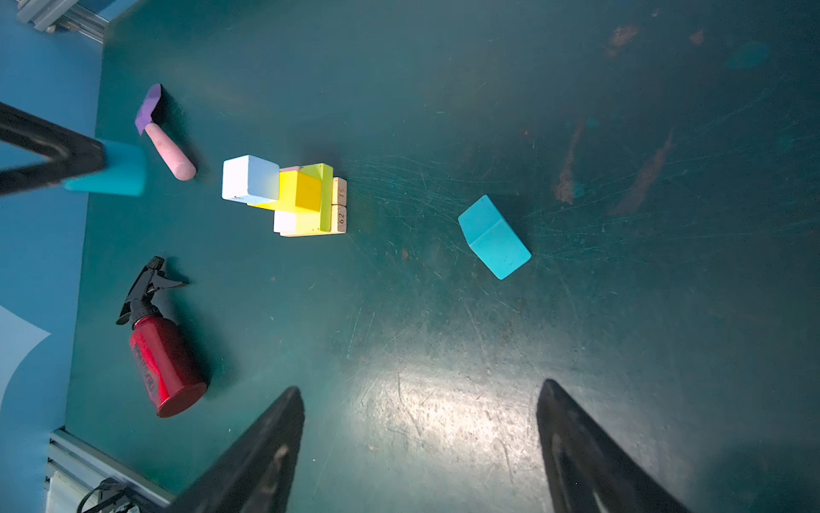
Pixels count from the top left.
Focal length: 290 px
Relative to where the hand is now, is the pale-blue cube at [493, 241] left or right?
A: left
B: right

B

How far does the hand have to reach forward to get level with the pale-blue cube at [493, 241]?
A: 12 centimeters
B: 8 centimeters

A

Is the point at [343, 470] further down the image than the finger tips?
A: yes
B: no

A

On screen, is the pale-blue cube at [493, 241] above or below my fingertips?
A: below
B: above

B

